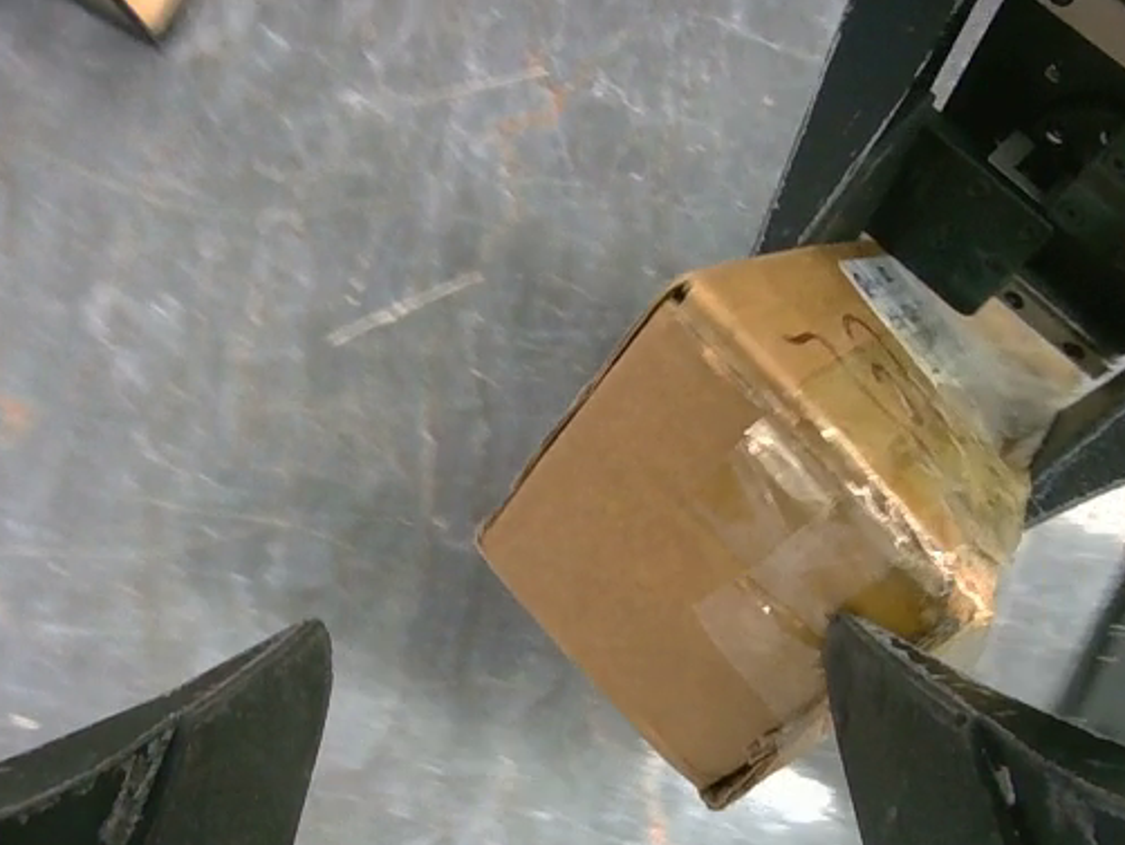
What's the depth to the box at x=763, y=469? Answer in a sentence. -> It's 144 millimetres away.
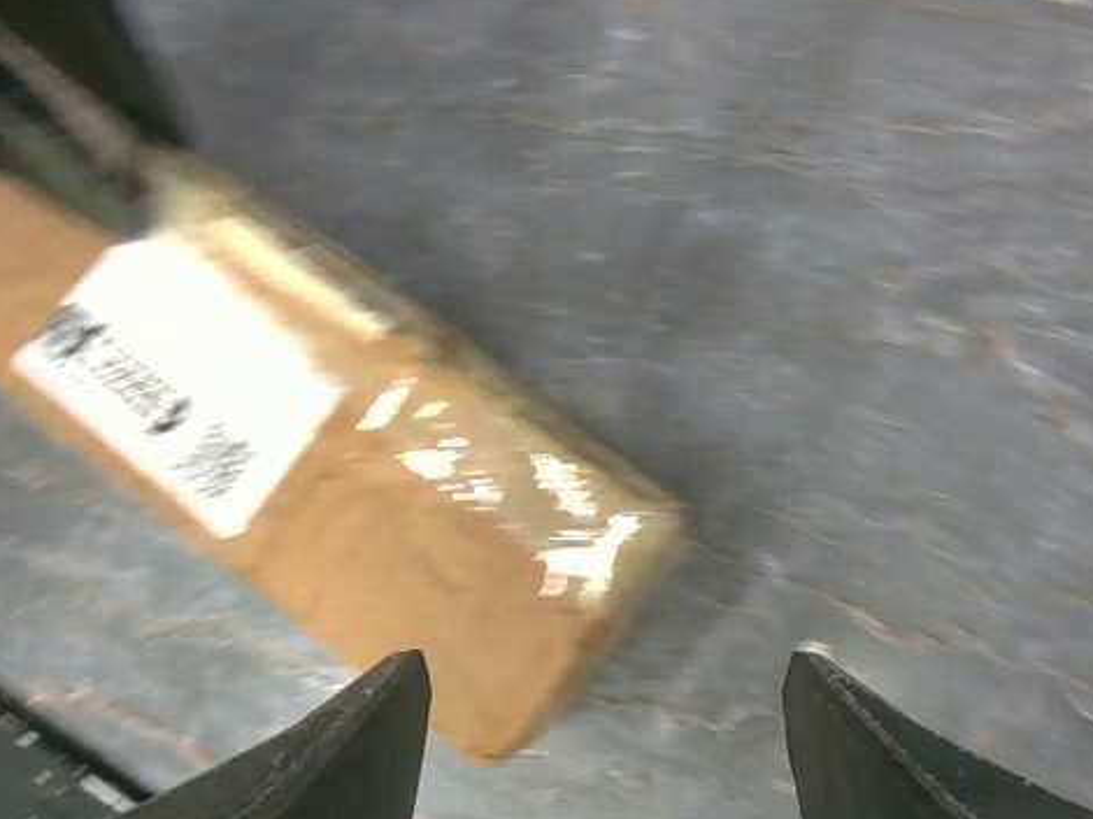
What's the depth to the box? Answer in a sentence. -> It's 216 millimetres away.
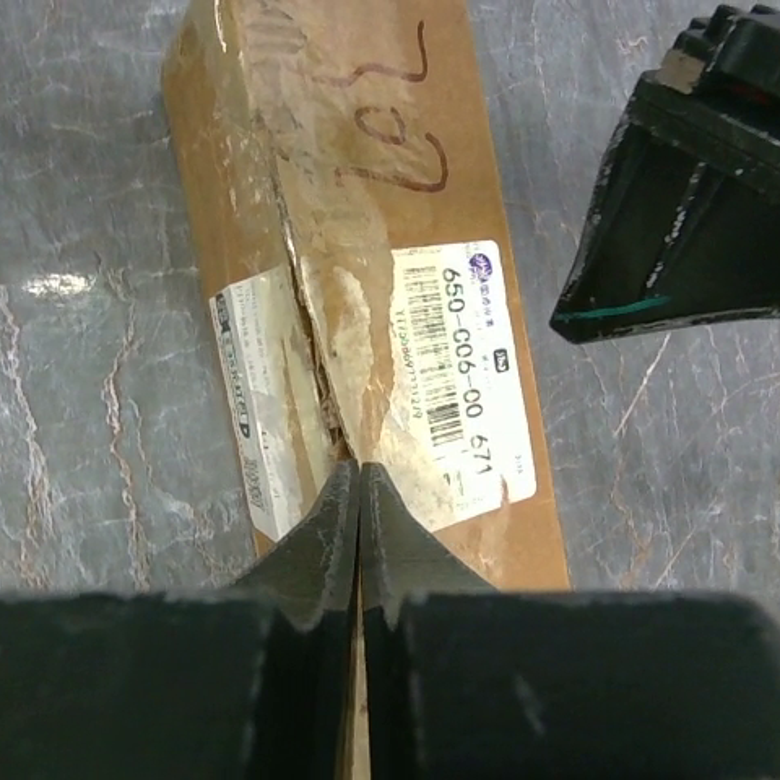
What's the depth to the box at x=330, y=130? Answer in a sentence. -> It's 157 millimetres away.
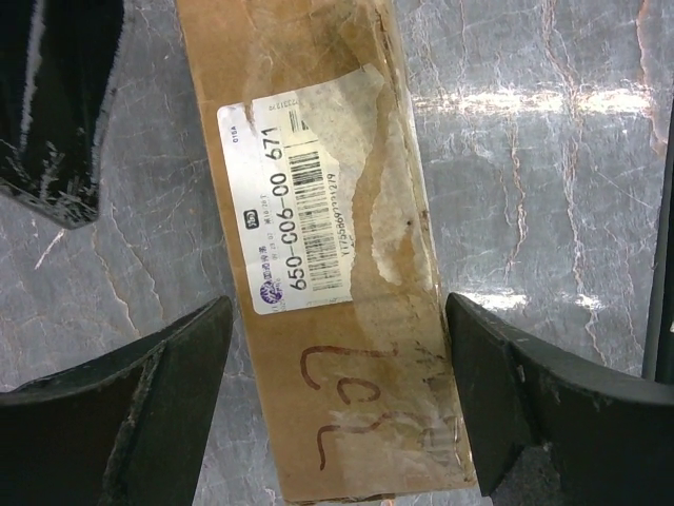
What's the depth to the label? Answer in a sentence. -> It's 145 millimetres away.
